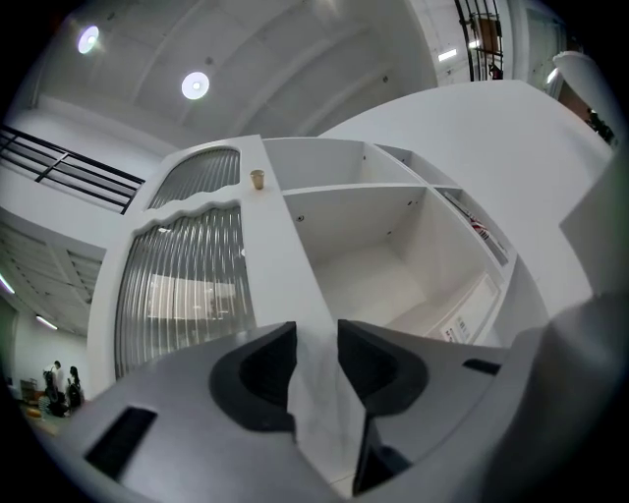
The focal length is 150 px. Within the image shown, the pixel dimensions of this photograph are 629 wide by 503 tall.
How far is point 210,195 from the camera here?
0.546ft

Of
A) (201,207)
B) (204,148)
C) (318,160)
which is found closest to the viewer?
(201,207)

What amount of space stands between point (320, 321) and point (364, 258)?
380 mm

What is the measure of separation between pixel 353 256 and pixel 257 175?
0.371m

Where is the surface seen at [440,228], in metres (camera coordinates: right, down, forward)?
(0.334, -0.060, 0.324)

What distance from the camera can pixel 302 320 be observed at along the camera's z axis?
0.366 feet

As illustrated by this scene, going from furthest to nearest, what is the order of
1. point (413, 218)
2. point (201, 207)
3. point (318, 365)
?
point (413, 218), point (201, 207), point (318, 365)

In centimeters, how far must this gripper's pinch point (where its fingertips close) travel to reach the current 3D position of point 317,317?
0.7

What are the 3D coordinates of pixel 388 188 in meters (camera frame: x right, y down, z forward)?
(0.161, -0.138, 0.292)

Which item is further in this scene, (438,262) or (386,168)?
(386,168)

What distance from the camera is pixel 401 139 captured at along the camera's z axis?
0.710 meters

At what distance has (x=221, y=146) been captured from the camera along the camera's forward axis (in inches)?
10.64

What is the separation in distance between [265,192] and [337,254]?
311 mm

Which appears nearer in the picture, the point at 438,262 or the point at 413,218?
the point at 438,262

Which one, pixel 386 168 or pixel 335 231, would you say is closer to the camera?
pixel 335 231

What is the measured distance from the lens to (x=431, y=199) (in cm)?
32.7

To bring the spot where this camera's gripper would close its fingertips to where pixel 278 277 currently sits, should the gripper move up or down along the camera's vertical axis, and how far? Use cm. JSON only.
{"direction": "up", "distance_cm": 3.0}

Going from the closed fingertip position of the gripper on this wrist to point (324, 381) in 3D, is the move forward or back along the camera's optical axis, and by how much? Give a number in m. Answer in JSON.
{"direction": "back", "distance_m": 0.018}

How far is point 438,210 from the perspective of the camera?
0.317 metres

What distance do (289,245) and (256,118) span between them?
4.419 metres

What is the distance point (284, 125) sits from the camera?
3.170 metres

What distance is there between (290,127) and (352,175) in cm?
409.7

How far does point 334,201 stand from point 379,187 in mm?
106

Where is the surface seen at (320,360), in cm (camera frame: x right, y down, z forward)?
(0.4, 8.4, 9.9)

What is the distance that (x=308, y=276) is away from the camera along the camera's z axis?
0.414 feet

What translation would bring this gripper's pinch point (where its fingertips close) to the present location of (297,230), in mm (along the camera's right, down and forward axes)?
(-44, -95, 185)

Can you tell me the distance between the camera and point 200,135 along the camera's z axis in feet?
7.845
